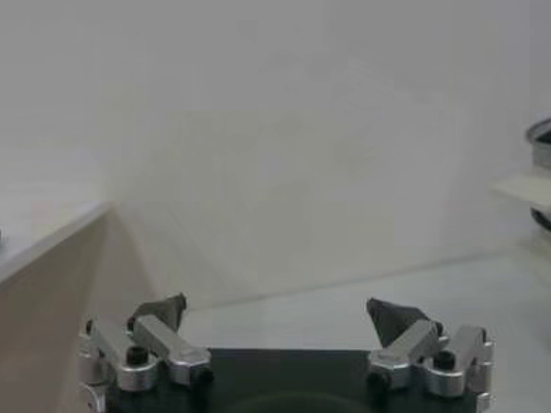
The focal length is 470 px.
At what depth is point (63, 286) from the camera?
2.470ft

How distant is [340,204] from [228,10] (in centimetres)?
31.5

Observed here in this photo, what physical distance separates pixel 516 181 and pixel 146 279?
55.4 cm

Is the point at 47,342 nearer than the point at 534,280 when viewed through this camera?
No

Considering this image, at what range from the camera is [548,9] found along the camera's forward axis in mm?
606

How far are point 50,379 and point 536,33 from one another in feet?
3.06

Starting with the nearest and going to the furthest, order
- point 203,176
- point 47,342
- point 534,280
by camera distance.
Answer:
point 534,280
point 203,176
point 47,342

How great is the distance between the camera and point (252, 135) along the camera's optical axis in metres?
0.67

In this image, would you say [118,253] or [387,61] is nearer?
[387,61]

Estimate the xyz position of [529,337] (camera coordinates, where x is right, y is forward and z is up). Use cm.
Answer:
(26.6, 50.1, -13.7)

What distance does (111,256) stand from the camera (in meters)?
0.73

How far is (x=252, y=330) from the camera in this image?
2.130 ft

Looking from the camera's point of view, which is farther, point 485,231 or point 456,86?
point 485,231

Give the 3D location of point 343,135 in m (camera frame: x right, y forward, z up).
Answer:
(0.096, 0.663, 0.102)

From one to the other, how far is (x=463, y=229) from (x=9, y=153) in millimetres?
690

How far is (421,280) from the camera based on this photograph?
0.67 m

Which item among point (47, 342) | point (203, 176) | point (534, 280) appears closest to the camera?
point (534, 280)

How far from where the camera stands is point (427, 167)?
0.67 metres

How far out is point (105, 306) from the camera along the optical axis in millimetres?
763

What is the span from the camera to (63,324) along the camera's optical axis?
77.5 centimetres

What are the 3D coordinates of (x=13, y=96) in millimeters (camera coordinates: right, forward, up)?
(-385, 662, 161)

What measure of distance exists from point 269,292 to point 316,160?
221 mm

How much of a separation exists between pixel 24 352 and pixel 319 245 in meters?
0.54
